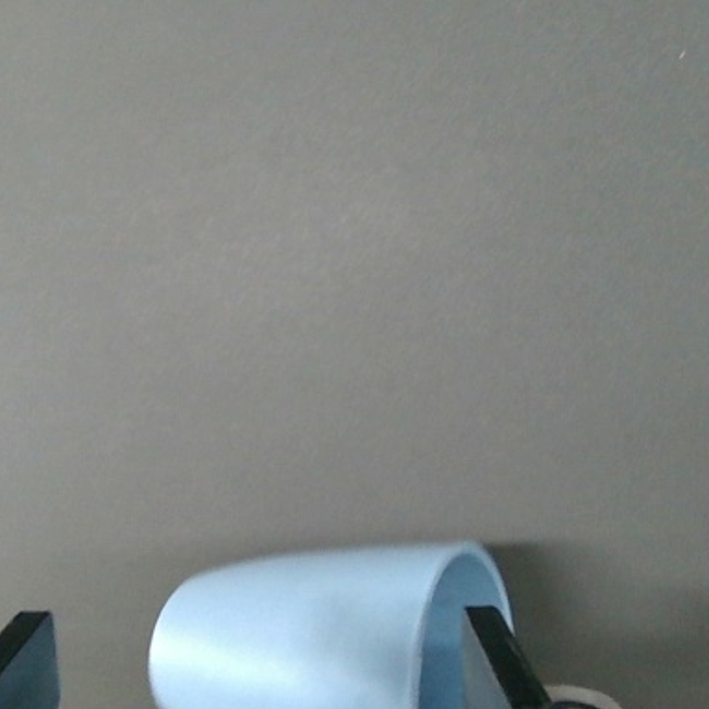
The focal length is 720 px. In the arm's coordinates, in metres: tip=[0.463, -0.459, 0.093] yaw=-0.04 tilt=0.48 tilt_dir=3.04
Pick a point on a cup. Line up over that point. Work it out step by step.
Cup: at (301, 674)
Spot straight below the gripper: (337, 599)
Gap right in the image: about -0.005 m
Gap up in the image: about -0.018 m
Image right, in the arm's axes = (cos(yaw), sin(yaw)) = (cos(-0.04), sin(-0.04)) = (0.999, -0.040)
Image up, in the arm's axes = (-sin(yaw), cos(yaw)) = (0.040, 0.999)
Move = gap right * image right + gap up * image up = -0.005 * (0.999, -0.040) + (-0.018) * (0.040, 0.999) = (-0.006, -0.018) m
Goal = tip + move = (0.463, -0.459) + (-0.006, -0.018) = (0.457, -0.477) m
Distance to move = sqrt((-0.006)^2 + (-0.018)^2) = 0.019 m
Lined up before the move (within 0.02 m)? 0.019 < 0.02, so yes
